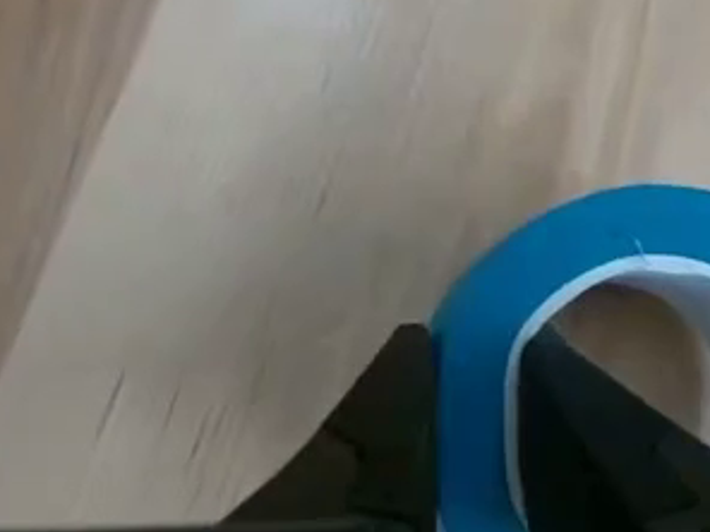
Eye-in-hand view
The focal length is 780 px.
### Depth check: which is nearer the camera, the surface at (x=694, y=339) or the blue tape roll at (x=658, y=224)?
The blue tape roll at (x=658, y=224).

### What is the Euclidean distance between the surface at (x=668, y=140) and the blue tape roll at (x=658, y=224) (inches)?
1.6 in.

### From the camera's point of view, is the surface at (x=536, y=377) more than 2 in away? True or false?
True.

